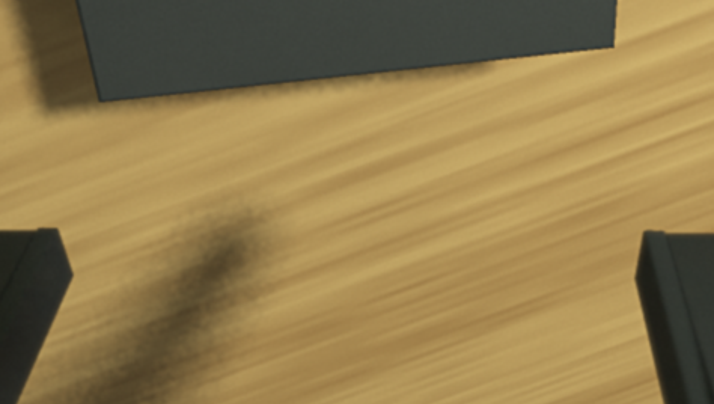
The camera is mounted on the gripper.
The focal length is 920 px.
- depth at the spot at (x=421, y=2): 15.9 cm
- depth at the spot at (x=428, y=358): 25.4 cm
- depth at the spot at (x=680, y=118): 22.2 cm
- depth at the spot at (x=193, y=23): 15.7 cm
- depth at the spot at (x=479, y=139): 21.9 cm
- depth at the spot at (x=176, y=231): 22.4 cm
